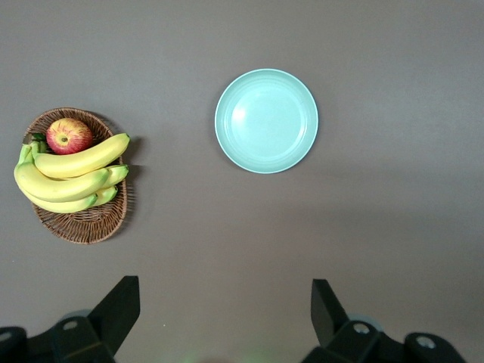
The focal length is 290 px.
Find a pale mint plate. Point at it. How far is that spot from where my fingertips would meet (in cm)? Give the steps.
Where the fingertips would meet: pixel (225, 295), depth ≈ 16.4 cm
Pale mint plate: pixel (266, 122), depth ≈ 58.1 cm
Forward = object depth - fingertip depth = 58.1 - 16.4 = 41.7 cm
Right of the fingertips ≈ 5.4 cm
Down from the fingertips ≈ -18.6 cm
Distance = √(forward² + right² + down²) = √(41.7² + 5.4² + (-18.6)²) = 46.0 cm
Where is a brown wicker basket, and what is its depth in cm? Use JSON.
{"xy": [84, 228], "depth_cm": 62.8}
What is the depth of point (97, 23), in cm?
56.3
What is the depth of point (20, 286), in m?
0.680
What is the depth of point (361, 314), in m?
0.660
